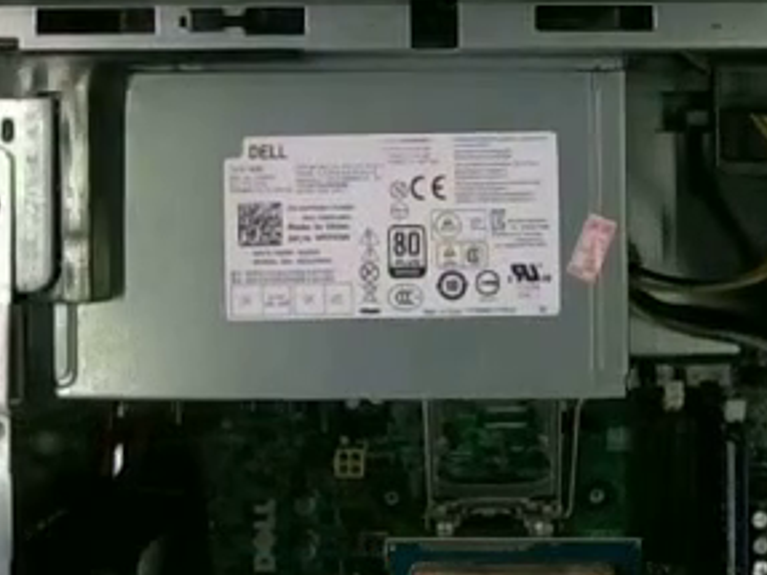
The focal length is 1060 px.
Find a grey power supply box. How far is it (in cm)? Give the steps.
Pixel: (356, 231)
Edge pixels: (126, 228), (621, 228)
Apparent span = 621 − 126 = 495 px
Real span ≈ 11.6 cm
Distance from the camera = focal length × real span / apparent span = 1060 × 11.6 / 495 = 24.8 cm
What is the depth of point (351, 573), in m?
0.385
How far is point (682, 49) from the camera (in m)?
0.240
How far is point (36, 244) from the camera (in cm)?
23.4
